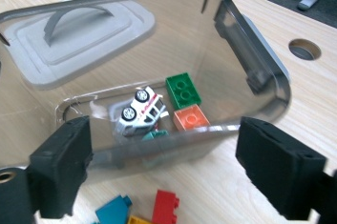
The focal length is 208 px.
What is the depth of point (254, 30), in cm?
19.7
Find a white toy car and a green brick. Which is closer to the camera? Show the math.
White toy car: pixel (140, 112), depth ≈ 23.8 cm
Green brick: pixel (183, 90), depth ≈ 27.5 cm
Compare the depths: 23.8 < 27.5
Closer to the camera: white toy car
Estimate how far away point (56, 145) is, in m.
0.071
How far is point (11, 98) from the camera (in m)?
0.302
